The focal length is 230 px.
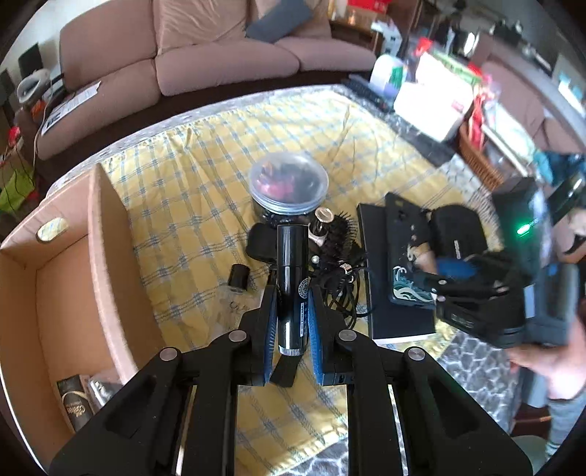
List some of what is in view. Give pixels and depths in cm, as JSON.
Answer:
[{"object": "jar", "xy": [289, 183], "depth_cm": 22.7}, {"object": "black cylinder", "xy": [291, 289], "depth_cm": 11.1}]

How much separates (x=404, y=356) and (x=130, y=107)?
97.8 centimetres

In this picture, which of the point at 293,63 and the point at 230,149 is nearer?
the point at 230,149

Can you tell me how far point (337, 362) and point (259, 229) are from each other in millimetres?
173

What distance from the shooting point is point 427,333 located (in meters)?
0.202

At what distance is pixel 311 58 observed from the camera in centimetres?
85.6

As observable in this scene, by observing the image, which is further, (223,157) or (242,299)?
(223,157)

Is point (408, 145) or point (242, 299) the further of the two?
point (408, 145)

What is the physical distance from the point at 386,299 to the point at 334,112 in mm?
389

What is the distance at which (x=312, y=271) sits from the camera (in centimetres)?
22.1

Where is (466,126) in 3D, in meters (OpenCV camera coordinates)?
(0.455, -0.285, 0.403)

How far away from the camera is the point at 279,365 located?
175 millimetres

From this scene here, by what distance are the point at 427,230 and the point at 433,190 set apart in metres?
0.117

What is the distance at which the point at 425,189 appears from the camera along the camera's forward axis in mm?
337

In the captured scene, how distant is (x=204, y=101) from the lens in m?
0.768

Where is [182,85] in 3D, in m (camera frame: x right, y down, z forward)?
(-0.415, -0.579, 0.652)

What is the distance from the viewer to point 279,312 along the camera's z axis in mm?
113

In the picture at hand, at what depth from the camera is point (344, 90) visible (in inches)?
20.62
